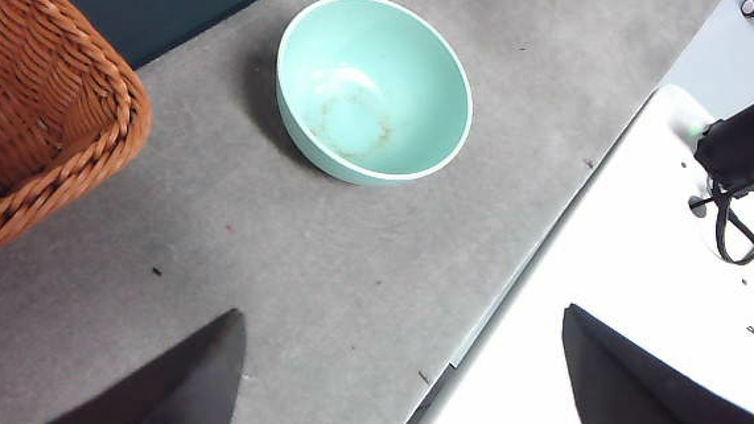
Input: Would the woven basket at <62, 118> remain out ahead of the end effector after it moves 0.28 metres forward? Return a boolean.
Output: false
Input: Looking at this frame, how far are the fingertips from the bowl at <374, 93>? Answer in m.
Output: around 0.297 metres
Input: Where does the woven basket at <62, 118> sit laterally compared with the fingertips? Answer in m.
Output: 0.171 metres to the left
